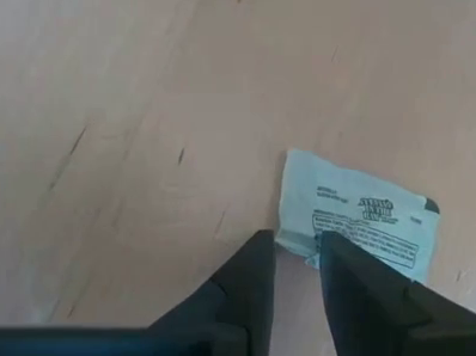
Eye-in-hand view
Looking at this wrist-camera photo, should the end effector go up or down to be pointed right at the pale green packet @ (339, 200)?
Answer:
up
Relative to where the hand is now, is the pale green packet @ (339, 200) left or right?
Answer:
right
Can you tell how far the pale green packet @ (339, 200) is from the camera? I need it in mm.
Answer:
around 104 millimetres
